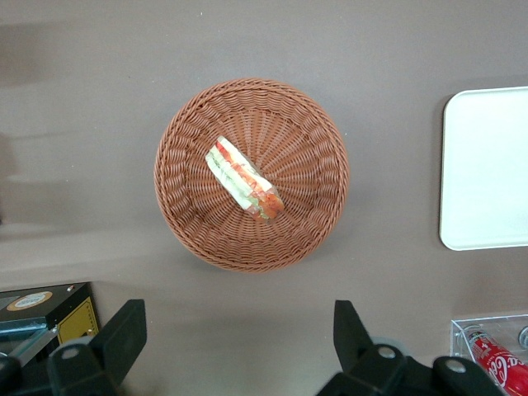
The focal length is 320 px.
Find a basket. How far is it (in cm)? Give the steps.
Location: (181, 199)
Opposite edges: (187, 102), (315, 249)
Apparent size = √((315 − 187)² + (249 − 102)²) = 195 px
Actual size ≈ 28.9 cm
Depth = focal length × actual size ÷ apparent size = 320 × 28.9 ÷ 195 = 47.4 cm
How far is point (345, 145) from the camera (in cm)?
52.4
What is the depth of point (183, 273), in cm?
56.8
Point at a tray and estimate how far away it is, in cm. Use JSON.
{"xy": [487, 169], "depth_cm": 53.0}
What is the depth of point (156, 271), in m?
0.568
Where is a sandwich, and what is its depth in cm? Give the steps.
Location: (242, 180)
Opposite edges: (230, 192), (255, 168)
Apparent size = √((255 − 230)² + (192 − 168)²) = 35 px
Actual size ≈ 4.7 cm
Depth = focal length × actual size ÷ apparent size = 320 × 4.7 ÷ 35 = 43.0 cm
